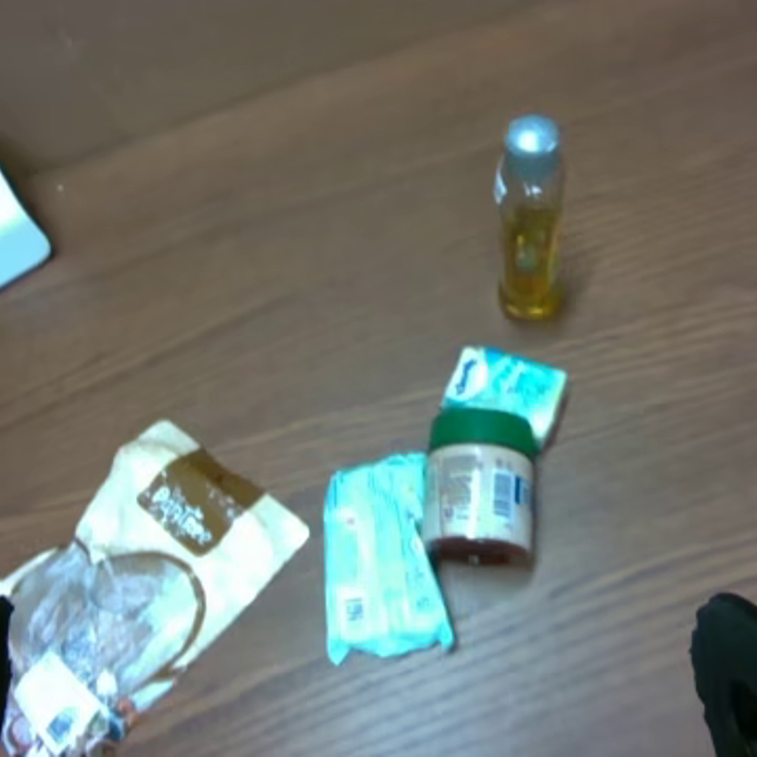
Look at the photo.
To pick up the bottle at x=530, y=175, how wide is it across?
3.6 cm
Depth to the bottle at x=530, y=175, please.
39.6 cm
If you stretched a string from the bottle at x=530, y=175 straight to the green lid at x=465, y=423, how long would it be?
15.2 cm
